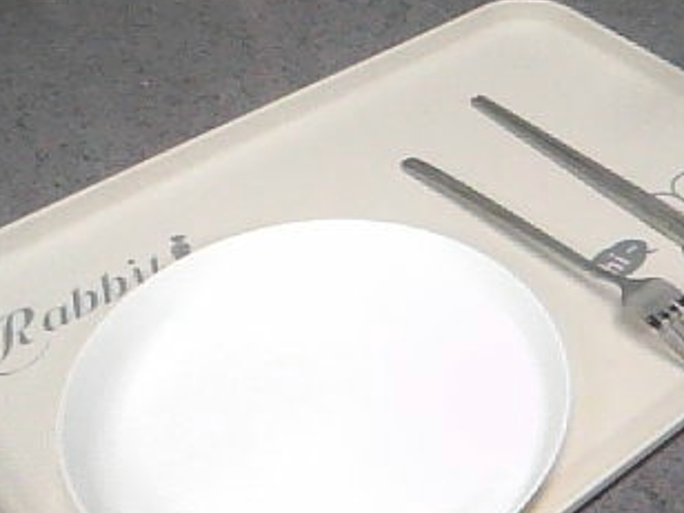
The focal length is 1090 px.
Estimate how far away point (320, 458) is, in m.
0.39
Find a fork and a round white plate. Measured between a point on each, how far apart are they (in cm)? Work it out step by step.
Fork: at (658, 303), depth ≈ 42.6 cm
Round white plate: at (327, 403), depth ≈ 41.1 cm
Offset in the image plane ≈ 13.3 cm
Depth offset = 42.6 - 41.1 = 1.5 cm
Distance = √(offset in the image plane² + depth offset²) = √(13.3² + 1.5²) = 13.4 cm
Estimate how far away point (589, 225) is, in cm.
48.1
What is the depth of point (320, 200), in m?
0.49
